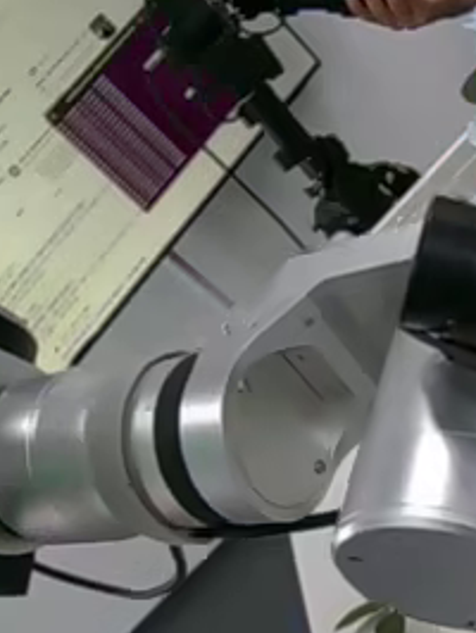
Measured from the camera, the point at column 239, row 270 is 254.6 centimeters away.
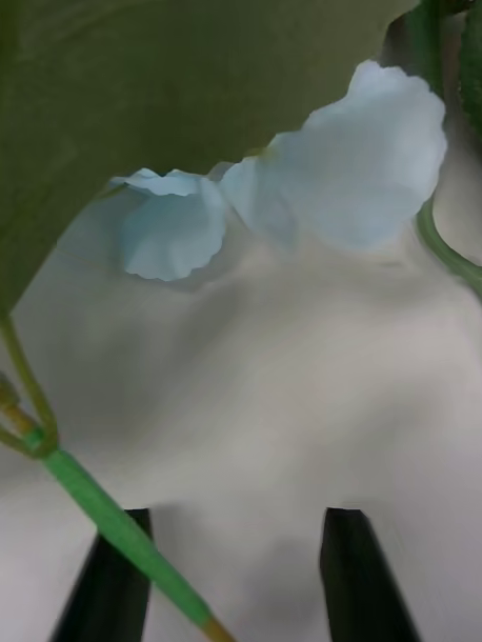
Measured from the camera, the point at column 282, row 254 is 12.0 centimeters away.
